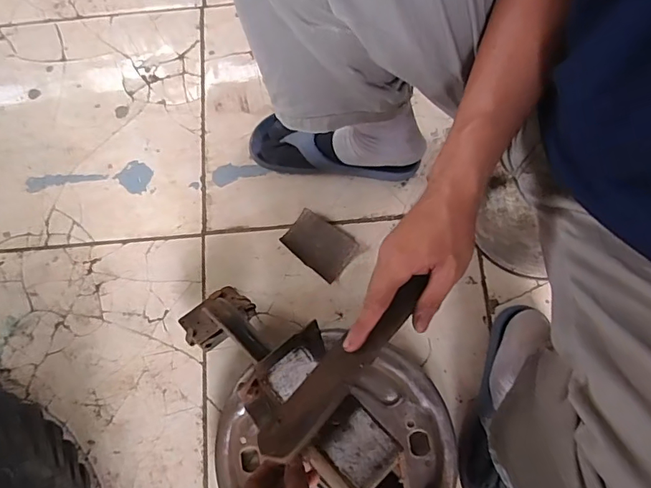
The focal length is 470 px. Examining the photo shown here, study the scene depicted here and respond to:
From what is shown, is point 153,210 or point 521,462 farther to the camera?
point 153,210

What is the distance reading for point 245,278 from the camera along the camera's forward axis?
0.69 m

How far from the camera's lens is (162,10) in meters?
0.82

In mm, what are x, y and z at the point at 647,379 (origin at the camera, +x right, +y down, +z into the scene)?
(185, 78, 269)

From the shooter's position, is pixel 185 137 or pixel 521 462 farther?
pixel 185 137

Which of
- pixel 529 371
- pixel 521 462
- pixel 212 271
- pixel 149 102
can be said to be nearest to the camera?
pixel 521 462

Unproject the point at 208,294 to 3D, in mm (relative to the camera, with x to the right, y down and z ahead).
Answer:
(-173, 74, 688)

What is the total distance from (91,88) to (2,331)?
1.335 feet

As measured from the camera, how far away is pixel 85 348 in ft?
2.23

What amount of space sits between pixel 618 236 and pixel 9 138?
33.90 inches

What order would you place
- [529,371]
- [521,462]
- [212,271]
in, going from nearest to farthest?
[521,462], [529,371], [212,271]

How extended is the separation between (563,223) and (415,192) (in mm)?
309

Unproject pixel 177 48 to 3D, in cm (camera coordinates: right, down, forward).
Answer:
(-25.0, -33.2, 78.8)

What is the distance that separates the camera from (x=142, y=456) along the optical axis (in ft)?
2.10

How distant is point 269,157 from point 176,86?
0.732 feet

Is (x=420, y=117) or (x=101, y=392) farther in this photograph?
(x=420, y=117)

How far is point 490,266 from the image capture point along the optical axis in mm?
683

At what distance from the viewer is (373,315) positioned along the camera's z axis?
1.288 feet

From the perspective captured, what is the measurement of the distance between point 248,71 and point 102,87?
24.3cm

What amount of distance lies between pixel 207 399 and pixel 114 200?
340mm

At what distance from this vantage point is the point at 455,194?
0.40m

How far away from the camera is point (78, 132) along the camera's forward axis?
2.472ft

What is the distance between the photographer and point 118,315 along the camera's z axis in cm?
68.7
